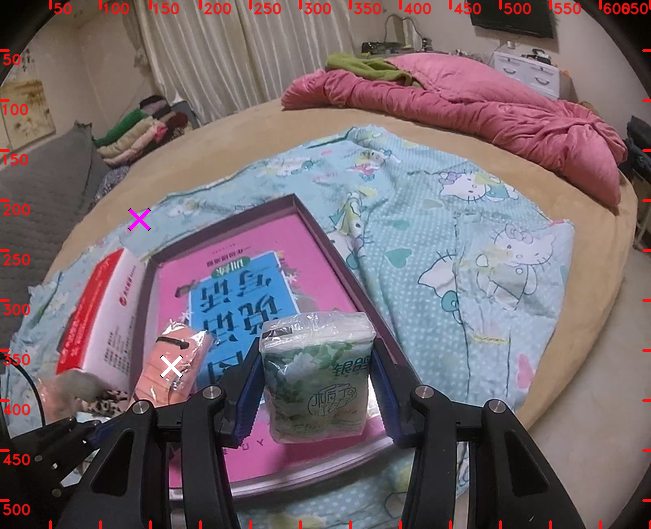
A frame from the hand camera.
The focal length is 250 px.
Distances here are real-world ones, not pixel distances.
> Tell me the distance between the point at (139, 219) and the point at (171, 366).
531 millimetres
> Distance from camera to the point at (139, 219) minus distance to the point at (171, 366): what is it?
346 millimetres
